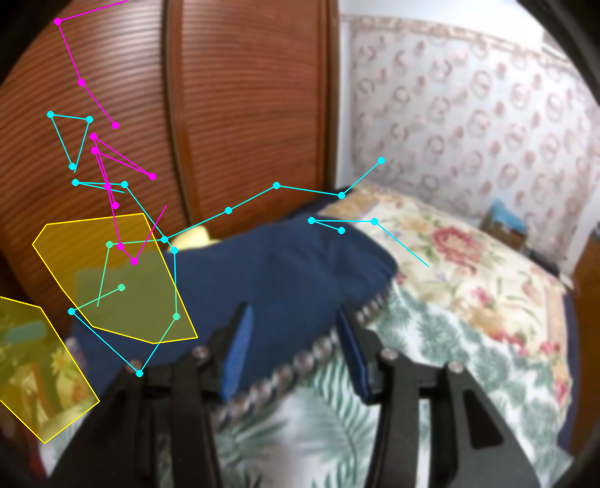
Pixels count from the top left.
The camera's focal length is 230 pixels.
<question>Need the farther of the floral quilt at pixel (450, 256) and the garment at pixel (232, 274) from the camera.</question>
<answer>floral quilt</answer>
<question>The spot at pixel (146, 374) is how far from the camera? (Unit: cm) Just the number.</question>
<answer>6.0</answer>
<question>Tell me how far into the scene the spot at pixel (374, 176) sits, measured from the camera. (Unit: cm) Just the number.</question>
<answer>191.9</answer>
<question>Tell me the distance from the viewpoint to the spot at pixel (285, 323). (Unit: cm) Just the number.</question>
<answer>15.4</answer>
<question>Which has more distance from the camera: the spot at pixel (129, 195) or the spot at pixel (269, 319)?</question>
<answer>spot at pixel (129, 195)</answer>
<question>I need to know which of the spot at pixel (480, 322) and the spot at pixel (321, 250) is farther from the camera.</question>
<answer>spot at pixel (480, 322)</answer>
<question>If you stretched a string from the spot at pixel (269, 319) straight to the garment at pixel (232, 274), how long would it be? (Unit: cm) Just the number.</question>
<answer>5.0</answer>
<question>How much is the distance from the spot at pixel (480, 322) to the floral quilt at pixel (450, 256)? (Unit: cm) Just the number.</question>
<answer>35.1</answer>
